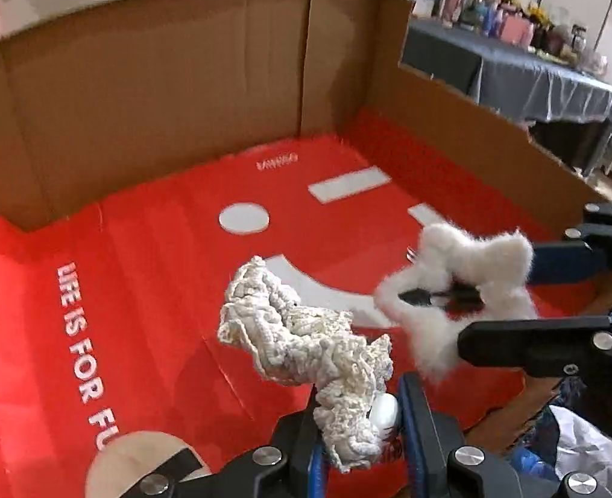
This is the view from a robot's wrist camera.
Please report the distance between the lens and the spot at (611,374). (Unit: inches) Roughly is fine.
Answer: 3 inches
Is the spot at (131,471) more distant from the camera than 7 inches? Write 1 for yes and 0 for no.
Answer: 0
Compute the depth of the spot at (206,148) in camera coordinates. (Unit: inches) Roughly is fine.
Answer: 11 inches
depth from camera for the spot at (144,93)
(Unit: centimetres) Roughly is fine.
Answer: 22 centimetres
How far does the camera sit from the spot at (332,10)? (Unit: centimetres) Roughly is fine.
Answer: 24 centimetres
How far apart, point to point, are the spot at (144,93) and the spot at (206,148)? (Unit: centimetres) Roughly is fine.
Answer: 7 centimetres
